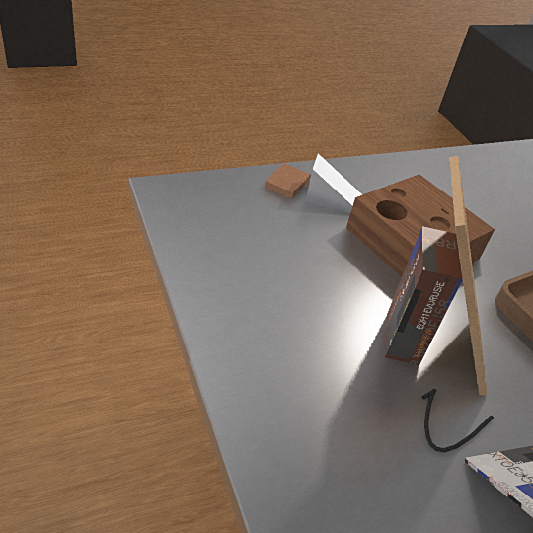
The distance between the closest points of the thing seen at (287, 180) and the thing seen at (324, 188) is 0.7 cm.
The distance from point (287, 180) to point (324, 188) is 6.4 cm.
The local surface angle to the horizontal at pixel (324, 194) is 90°.
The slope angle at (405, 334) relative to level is 90°.
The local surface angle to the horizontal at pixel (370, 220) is 90°.
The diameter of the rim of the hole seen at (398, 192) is 2.2 cm.
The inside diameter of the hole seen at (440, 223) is 2.7 cm.
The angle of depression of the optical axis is 43°.
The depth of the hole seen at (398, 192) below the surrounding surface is 0.6 cm.
